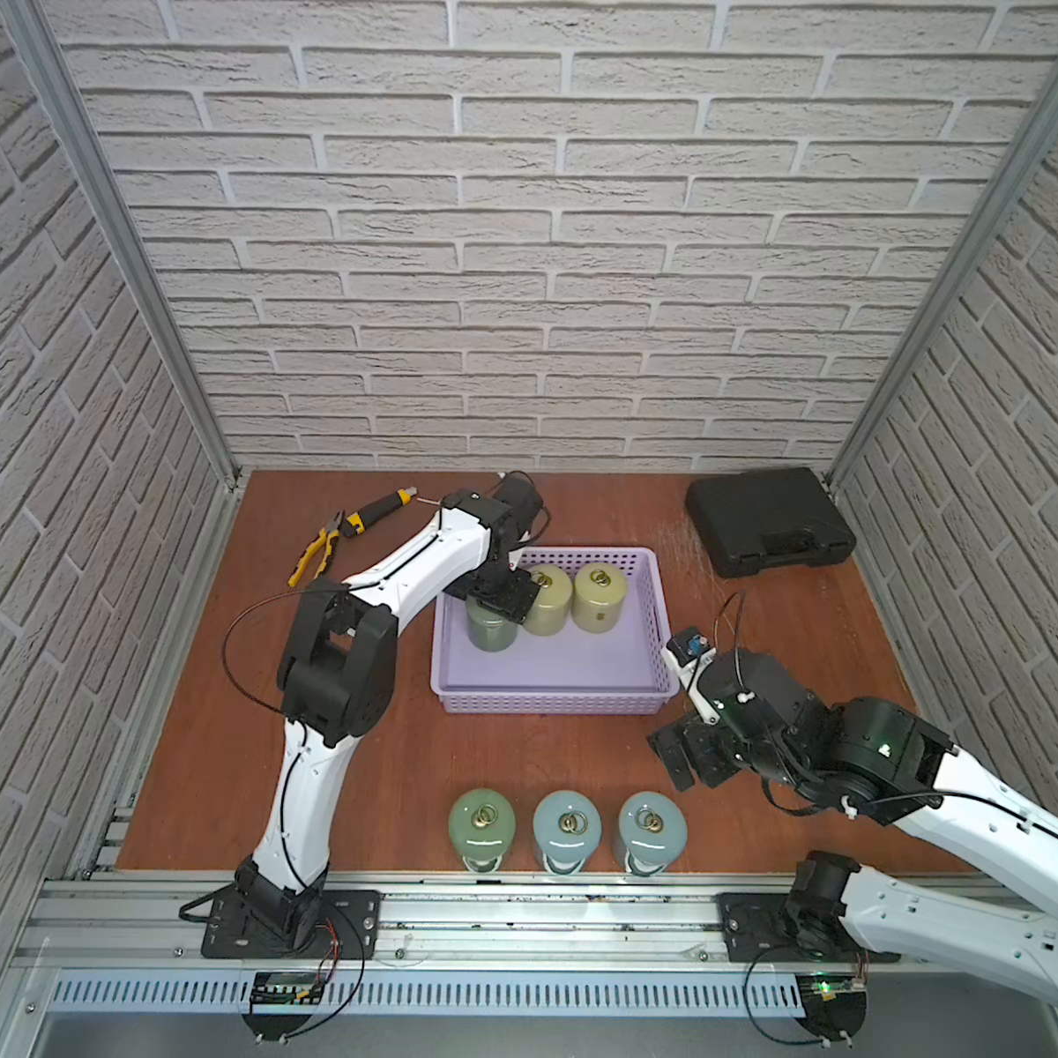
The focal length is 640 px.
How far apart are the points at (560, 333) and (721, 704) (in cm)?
69.5
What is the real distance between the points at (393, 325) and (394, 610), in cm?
61.2
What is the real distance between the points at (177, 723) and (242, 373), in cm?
58.2
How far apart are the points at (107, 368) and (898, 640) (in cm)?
129.0
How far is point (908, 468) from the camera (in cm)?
106.0
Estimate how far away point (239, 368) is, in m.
1.09
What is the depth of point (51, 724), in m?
0.79
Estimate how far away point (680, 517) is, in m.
1.17
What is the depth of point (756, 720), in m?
0.53
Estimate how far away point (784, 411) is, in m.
1.16
